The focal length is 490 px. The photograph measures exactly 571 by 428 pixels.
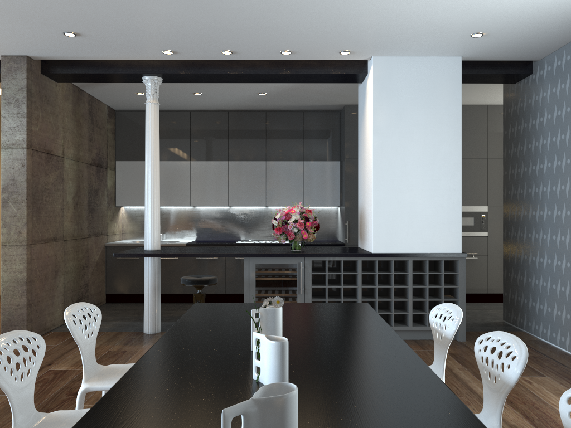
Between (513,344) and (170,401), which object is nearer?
(170,401)

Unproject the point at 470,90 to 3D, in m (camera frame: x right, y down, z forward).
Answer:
(2.47, -1.65, 6.58)

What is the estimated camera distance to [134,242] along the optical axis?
8014mm

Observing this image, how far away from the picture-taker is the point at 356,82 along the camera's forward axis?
5.83 m

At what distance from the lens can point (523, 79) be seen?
18.6 ft

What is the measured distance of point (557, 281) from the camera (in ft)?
16.3

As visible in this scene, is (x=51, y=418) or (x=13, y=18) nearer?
(x=51, y=418)

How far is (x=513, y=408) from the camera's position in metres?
3.42

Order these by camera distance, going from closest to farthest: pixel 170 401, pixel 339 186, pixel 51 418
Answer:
pixel 170 401 < pixel 51 418 < pixel 339 186

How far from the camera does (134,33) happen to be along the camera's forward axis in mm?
4525

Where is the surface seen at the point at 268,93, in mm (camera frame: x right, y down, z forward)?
(-234, -1650, 6790)

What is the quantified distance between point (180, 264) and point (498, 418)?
593 centimetres

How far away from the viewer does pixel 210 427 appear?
142 cm

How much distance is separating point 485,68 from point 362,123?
1.46 m

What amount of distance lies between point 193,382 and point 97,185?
587 centimetres

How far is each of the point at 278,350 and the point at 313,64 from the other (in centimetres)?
432

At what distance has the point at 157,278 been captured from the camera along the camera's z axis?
560 cm

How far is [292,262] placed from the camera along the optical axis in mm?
5212

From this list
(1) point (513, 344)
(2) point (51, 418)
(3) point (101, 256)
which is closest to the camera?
(1) point (513, 344)

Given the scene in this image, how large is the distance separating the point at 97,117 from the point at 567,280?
625cm

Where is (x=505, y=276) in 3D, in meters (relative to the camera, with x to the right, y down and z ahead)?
(2.73, 0.77, 6.13)

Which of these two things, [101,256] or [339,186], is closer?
[101,256]

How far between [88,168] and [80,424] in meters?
5.87
